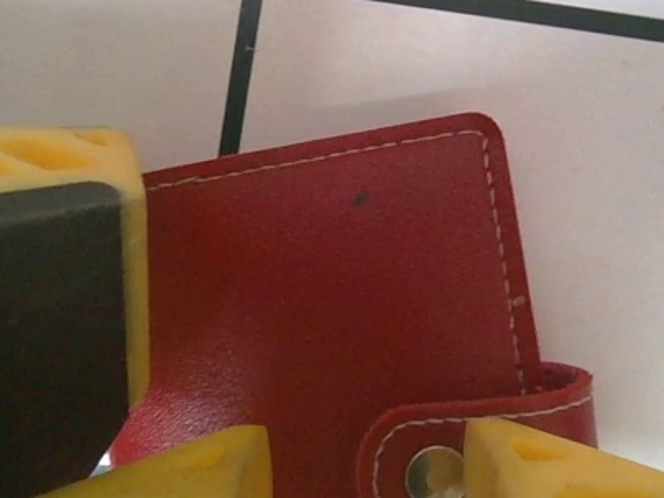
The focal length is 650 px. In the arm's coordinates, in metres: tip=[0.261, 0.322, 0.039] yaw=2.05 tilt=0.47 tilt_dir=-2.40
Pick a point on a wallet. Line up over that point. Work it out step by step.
Wallet: at (342, 298)
Where the gripper would land: (371, 440)
Gap right in the image ≈ -0.005 m
Gap up in the image ≈ 0.022 m
Image right, in the arm's axes = (cos(yaw), sin(yaw)) = (cos(2.05), sin(2.05)) = (-0.461, 0.887)
Image up, in the arm's axes = (-sin(yaw), cos(yaw)) = (-0.887, -0.461)
Move = gap right * image right + gap up * image up = -0.005 * (-0.461, 0.887) + 0.022 * (-0.887, -0.461) = (-0.017, -0.015) m
New position = tip + move = (0.261, 0.322) + (-0.017, -0.015) = (0.244, 0.307) m
Length of the move = sqrt((-0.017)^2 + (-0.015)^2) = 0.023 m
Lined up to begin with (within 0.02 m)? 0.023 >= 0.02, so no
